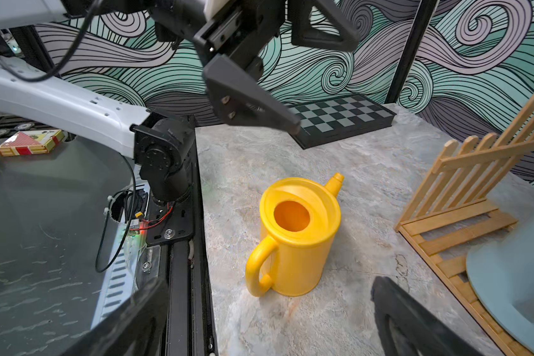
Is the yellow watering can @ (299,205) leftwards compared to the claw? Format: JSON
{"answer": false}
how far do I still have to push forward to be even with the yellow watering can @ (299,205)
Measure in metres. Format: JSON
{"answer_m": 0.146}
